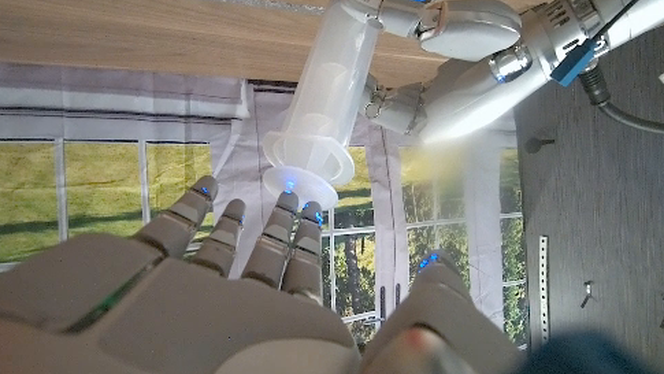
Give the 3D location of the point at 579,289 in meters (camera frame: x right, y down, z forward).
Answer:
(1.312, 0.515, 1.755)

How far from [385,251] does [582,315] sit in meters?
1.622

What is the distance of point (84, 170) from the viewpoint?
1.648ft

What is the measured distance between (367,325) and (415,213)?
29.2cm

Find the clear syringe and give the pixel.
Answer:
[322, 100]

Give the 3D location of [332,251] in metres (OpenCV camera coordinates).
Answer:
(-0.003, 0.139, 0.707)

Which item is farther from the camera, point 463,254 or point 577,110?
point 577,110

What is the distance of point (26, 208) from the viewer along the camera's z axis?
46.2 centimetres

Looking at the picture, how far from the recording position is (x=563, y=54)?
24.2 cm

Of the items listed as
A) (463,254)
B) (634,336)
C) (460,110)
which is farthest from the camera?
(634,336)

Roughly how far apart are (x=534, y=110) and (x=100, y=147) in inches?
84.72

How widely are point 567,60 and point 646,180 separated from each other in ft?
5.930

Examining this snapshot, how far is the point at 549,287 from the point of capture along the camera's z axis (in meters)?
1.884

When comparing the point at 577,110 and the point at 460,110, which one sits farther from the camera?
the point at 577,110

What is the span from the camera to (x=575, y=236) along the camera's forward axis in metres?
1.769

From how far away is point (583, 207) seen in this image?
173.9 centimetres

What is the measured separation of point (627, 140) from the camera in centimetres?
159.9

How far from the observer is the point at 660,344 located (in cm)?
150.3
